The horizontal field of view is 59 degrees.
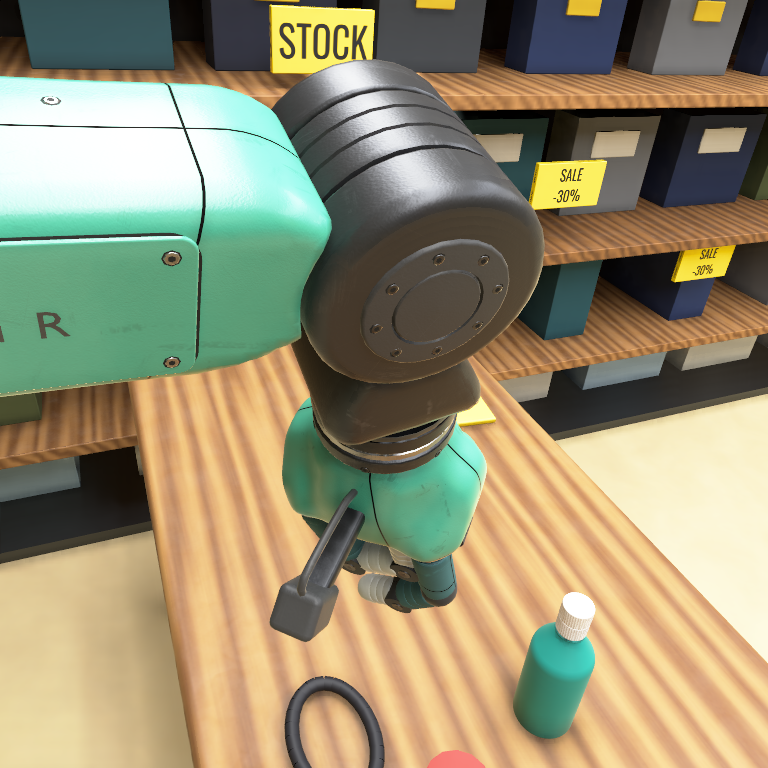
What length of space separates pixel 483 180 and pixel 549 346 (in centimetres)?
239.0

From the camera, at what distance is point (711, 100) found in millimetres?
2030

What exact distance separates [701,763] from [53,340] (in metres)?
0.837

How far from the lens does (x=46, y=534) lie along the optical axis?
1995 millimetres

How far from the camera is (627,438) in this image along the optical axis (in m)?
2.670

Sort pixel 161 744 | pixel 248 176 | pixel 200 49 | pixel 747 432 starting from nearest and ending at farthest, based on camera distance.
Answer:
pixel 248 176
pixel 161 744
pixel 200 49
pixel 747 432

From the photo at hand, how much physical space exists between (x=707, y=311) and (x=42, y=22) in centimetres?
255.5

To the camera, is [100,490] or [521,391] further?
[521,391]

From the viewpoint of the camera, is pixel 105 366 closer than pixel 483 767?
Yes

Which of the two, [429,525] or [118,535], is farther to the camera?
[118,535]

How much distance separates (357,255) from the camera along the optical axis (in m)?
0.161

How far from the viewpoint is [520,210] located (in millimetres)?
170

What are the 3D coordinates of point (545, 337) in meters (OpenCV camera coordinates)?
(0.601, -0.173, 2.505)

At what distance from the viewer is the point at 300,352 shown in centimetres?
24.4

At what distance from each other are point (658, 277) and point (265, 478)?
2.193m

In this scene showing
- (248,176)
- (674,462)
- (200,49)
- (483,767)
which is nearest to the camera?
(248,176)

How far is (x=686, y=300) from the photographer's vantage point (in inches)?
106.19

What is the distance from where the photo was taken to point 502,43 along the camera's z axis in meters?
2.571

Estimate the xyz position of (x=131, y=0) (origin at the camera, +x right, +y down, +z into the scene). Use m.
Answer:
(-0.600, -0.912, 1.598)

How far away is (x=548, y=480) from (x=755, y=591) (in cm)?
136.1

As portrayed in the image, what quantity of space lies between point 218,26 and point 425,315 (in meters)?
1.804

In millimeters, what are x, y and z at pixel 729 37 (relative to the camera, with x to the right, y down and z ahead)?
(1181, -1184, 2298)

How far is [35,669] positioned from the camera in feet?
5.511
